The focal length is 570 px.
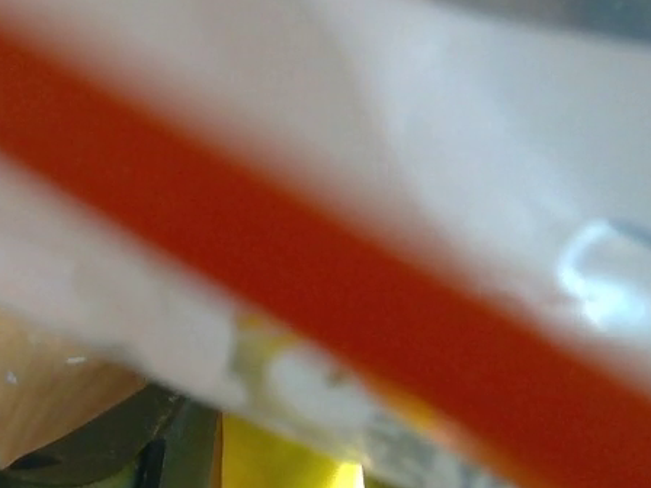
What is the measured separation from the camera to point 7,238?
11.0 cm

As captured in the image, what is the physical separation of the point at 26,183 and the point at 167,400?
0.054 metres

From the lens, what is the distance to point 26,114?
0.112 m

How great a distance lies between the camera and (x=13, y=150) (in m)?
0.110

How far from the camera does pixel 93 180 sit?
0.122 meters

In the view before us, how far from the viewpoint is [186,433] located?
0.095 metres

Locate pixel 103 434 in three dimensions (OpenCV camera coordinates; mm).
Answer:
(-33, 28, 80)

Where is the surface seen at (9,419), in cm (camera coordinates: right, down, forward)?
(-6.5, 3.6, 11.0)

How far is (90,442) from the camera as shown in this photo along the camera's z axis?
0.076 meters

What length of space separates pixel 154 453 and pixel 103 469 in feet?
0.043

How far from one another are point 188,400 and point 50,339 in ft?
0.126

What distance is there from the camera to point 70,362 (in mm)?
120

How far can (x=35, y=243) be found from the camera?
0.114 m

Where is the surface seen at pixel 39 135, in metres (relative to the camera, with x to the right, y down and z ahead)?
(-0.058, -0.022, 0.114)

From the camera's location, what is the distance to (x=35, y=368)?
11.4 centimetres
